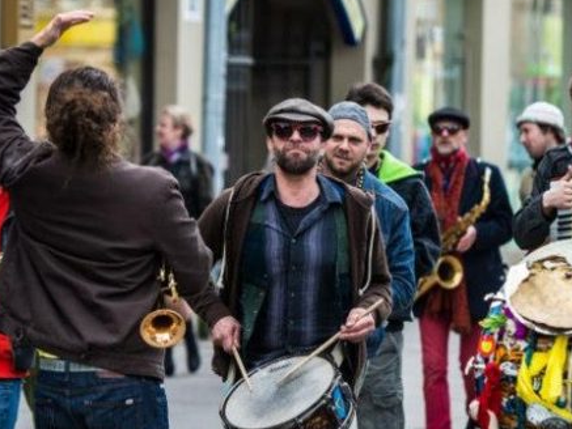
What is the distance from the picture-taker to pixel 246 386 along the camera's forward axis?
13.7 meters

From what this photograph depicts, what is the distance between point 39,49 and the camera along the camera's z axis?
12.5 m

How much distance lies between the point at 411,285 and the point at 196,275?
2759 mm

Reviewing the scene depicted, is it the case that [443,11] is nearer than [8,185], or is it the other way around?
[8,185]

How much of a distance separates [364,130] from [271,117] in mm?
2062

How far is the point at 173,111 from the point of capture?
2873 cm

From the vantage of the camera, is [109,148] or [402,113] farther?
[402,113]

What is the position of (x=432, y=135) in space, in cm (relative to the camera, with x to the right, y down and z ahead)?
(76, -41, 2347)

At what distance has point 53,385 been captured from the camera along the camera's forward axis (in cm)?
1231

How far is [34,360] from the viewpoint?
13824mm

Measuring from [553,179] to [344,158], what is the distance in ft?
5.24

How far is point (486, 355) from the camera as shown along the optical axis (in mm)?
12291

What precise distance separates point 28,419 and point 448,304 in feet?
11.6

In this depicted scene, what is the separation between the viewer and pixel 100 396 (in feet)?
40.1

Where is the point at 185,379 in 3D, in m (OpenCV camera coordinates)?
(-0.65, 1.06, 29.23)

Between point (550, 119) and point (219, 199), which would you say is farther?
point (550, 119)

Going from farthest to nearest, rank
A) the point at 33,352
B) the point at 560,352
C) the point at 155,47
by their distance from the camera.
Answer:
the point at 155,47, the point at 33,352, the point at 560,352

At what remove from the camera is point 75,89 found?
1207 cm

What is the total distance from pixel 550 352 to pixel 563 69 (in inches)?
1522

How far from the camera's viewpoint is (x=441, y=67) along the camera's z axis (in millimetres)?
44558

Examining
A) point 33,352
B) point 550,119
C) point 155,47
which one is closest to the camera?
point 33,352

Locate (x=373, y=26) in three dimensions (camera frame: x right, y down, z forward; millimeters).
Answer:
(787, -1685, 40820)

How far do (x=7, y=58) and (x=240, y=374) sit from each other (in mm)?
1672
